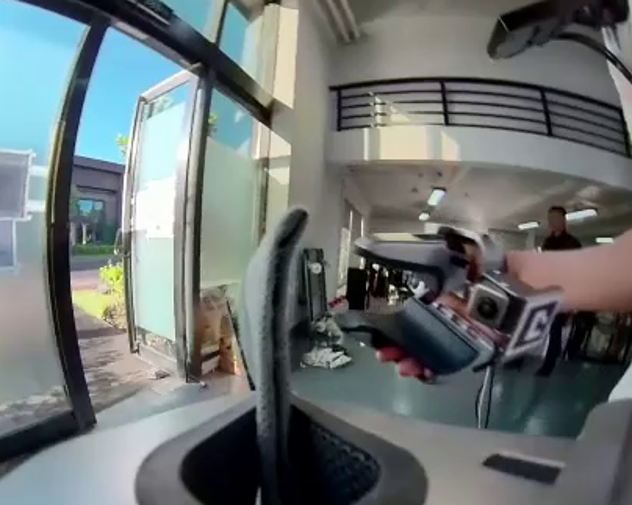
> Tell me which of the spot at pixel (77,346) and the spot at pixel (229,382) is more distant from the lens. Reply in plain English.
The spot at pixel (229,382) is further away.
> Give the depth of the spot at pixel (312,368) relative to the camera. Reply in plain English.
Its depth is about 6 ft.
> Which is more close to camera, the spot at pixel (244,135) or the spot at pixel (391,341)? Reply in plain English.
The spot at pixel (391,341), I think.
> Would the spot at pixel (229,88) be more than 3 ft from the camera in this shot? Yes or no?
Yes.
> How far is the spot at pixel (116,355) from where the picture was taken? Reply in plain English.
Somewhere near 5 ft.
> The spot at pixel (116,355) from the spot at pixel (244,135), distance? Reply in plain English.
About 8 ft.
